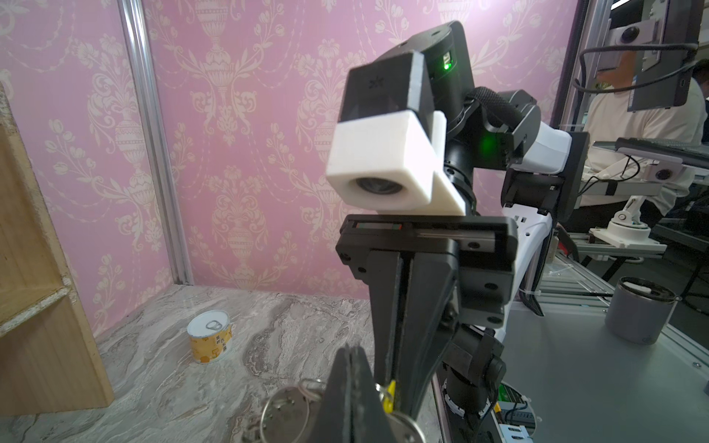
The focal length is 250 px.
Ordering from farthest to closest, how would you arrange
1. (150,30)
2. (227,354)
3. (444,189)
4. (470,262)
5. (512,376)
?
(150,30) → (227,354) → (512,376) → (470,262) → (444,189)

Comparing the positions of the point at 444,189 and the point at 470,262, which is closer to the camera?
the point at 444,189

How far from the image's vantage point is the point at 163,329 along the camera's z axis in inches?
22.53

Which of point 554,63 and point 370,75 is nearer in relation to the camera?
point 370,75

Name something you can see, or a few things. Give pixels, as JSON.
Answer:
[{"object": "keyring", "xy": [283, 410]}]

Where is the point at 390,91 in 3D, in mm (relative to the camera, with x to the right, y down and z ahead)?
(13, -39, 83)

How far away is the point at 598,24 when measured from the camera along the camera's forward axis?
1.606 feet

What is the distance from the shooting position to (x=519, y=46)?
53.7 centimetres

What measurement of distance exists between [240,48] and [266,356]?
66.3 cm

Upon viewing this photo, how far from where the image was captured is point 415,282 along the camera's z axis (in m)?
0.126

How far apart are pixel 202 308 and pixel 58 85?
1.704 feet

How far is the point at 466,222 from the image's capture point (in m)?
0.137

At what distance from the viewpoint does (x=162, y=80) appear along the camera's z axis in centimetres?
64.5

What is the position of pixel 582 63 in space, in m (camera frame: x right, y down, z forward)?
(0.408, -0.254, 0.439)

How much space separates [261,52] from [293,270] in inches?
21.60

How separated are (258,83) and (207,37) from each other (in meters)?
0.154

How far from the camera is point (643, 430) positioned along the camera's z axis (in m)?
0.384

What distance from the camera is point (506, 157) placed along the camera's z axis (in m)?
0.214
